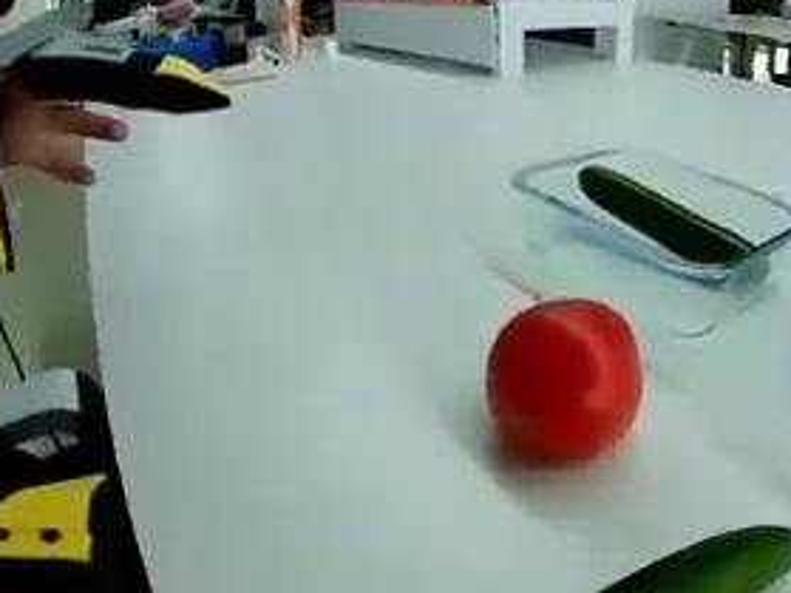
The real width of the red tomato located at (565, 378) is roughly 3 in.
Along the camera's viewing axis, the red tomato located at (565, 378) is 9 in out.
The depth at the dark green cucumber located at (693, 236) is 16 in.
